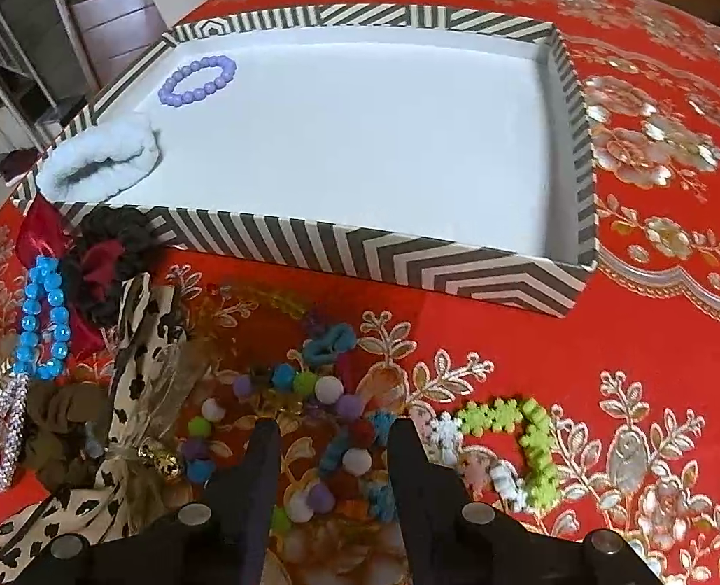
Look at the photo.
[request] distance from camera to the white fluffy scrunchie seen at (102,162) in meters?
[reply] About 0.231 m.
[request] Tell me how far into the scene the striped tray seen at (357,253) sits, measured from the camera. Answer in meters.
[reply] About 0.170 m.
[request] What's the depth to the spot at (311,352) in meters?
[reply] About 0.171 m.
[request] From this vantage point, how far off is the spot at (621,462) in meters?
[reply] About 0.136 m.
